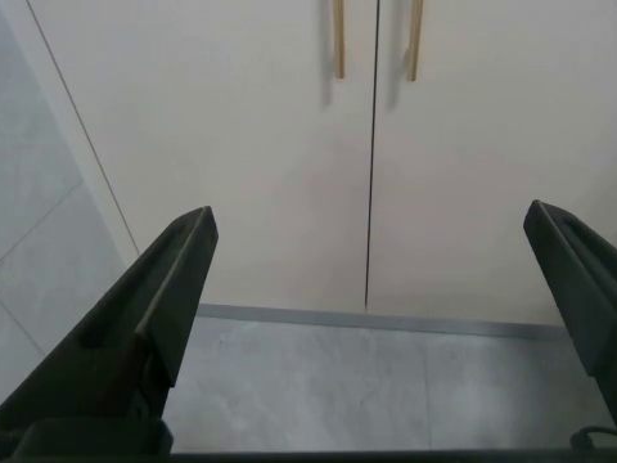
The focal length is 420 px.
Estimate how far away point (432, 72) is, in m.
0.47
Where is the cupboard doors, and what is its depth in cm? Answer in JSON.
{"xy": [364, 116], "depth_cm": 51.3}
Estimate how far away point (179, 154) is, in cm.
57.8
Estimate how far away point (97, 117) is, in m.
0.55
